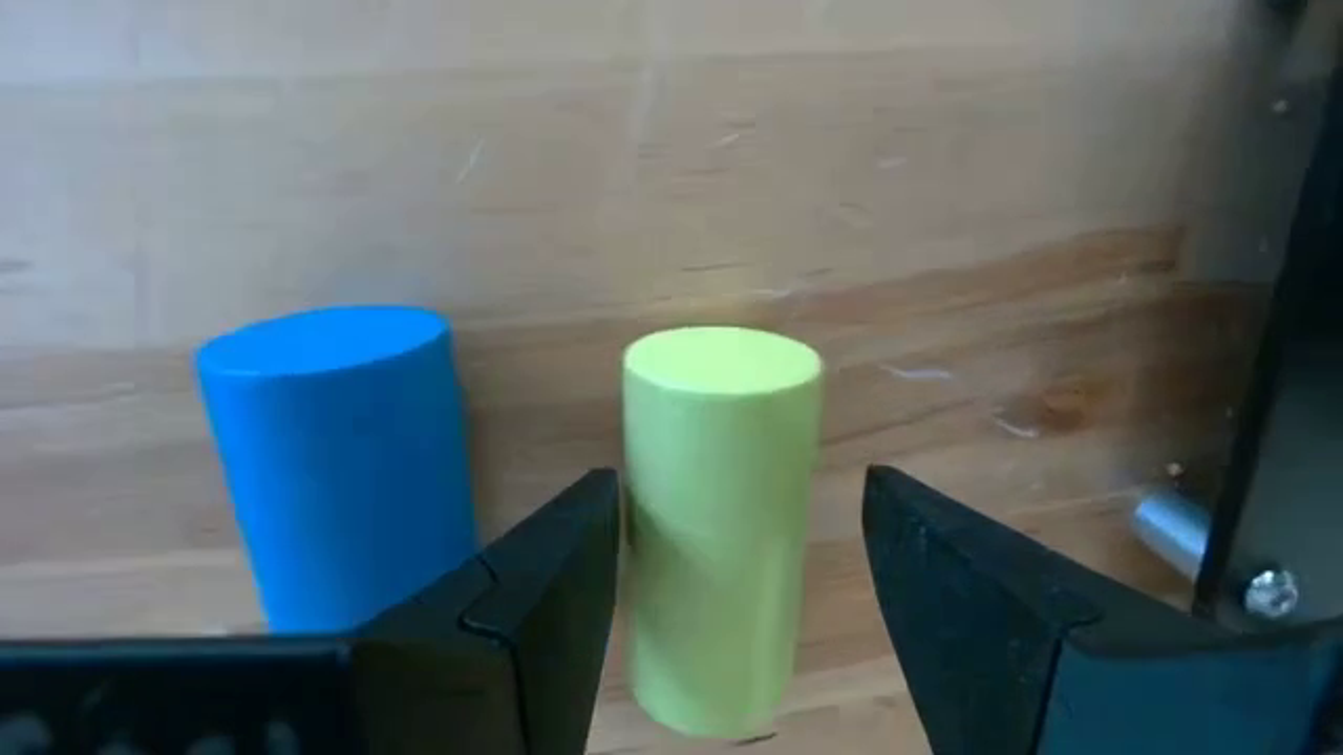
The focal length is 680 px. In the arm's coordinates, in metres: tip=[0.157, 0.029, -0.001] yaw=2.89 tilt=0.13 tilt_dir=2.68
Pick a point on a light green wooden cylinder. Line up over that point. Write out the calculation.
Light green wooden cylinder: at (714, 523)
Where the gripper would land: (749, 496)
Offset right in the image: about -0.007 m
Offset up in the image: about 0.001 m
Image right, in the arm's axes = (cos(yaw), sin(yaw)) = (cos(2.89), sin(2.89)) = (-0.969, 0.249)
Image up, in the arm's axes = (-sin(yaw), cos(yaw)) = (-0.249, -0.969)
Move = offset right * image right + offset up * image up = -0.007 * (-0.969, 0.249) + 0.001 * (-0.249, -0.969) = (0.007, -0.003) m
Target = tip + move = (0.157, 0.029) + (0.007, -0.003) = (0.164, 0.026) m
Length of the move = sqrt(0.007^2 + (-0.003)^2) = 0.008 m
Lined up already (within 0.02 m)? 0.008 < 0.02, so yes
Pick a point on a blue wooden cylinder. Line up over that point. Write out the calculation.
Blue wooden cylinder: at (345, 462)
Where the gripper would land: (749, 496)
Offset right in the image: about -0.056 m
Offset up in the image: about 0.014 m
Image right, in the arm's axes = (cos(yaw), sin(yaw)) = (cos(2.89), sin(2.89)) = (-0.969, 0.249)
Image up, in the arm's axes = (-sin(yaw), cos(yaw)) = (-0.249, -0.969)
Move = offset right * image right + offset up * image up = -0.056 * (-0.969, 0.249) + 0.014 * (-0.249, -0.969) = (0.051, -0.028) m
Target = tip + move = (0.157, 0.029) + (0.051, -0.028) = (0.208, 0.001) m
Length of the move = sqrt(0.051^2 + (-0.028)^2) = 0.058 m
Lined up already (within 0.02 m)? 0.058 >= 0.02, so no
